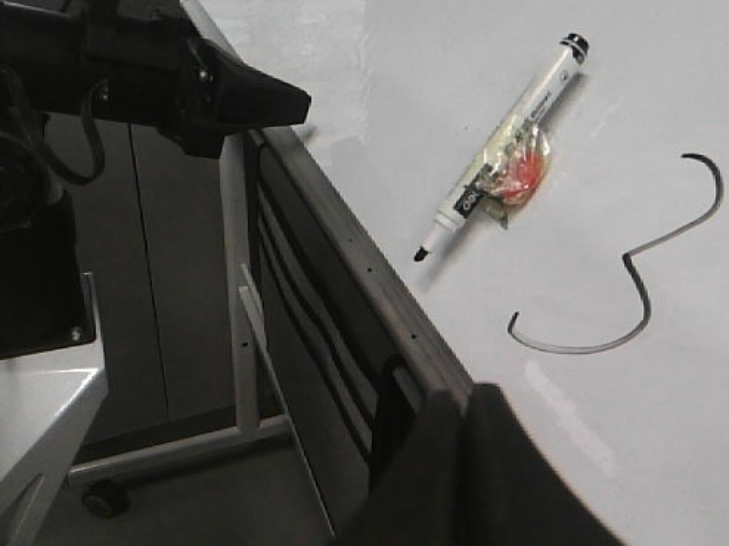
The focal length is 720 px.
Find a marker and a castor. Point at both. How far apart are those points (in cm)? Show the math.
Marker: at (543, 90), depth ≈ 35.4 cm
Castor: at (105, 499), depth ≈ 123.8 cm
Gap in the image plane ≈ 82.5 cm
Depth gap = 123.8 - 35.4 = 88.4 cm
Distance = sqrt(gap in the image plane^2 + depth gap^2) = sqrt(82.5^2 + 88.4^2) = 120.9 cm
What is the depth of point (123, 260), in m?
1.09
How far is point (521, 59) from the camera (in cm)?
41.5
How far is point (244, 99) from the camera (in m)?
0.42
